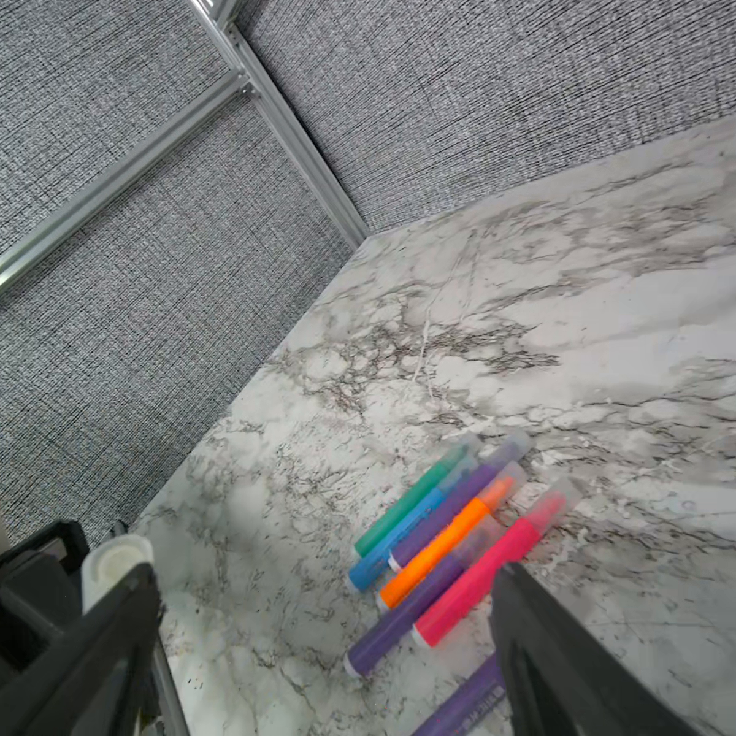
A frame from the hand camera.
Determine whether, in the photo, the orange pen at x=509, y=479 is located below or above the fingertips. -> Above.
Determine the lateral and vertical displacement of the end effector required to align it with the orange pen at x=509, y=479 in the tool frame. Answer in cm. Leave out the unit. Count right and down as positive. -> [+12, +11]
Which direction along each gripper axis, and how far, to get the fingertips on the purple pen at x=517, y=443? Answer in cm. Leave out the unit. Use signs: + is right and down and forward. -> [+14, +10, +18]
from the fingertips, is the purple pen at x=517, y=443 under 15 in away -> Yes.
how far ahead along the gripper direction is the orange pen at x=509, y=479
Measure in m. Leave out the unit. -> 0.16
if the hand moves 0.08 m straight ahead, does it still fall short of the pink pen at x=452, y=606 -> Yes.
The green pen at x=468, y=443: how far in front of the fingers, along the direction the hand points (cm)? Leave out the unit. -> 21
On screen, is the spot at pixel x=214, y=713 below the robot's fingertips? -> Yes.
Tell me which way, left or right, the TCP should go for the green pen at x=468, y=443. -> right
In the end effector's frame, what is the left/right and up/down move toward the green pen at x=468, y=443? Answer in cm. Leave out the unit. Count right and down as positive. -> [+11, +12]
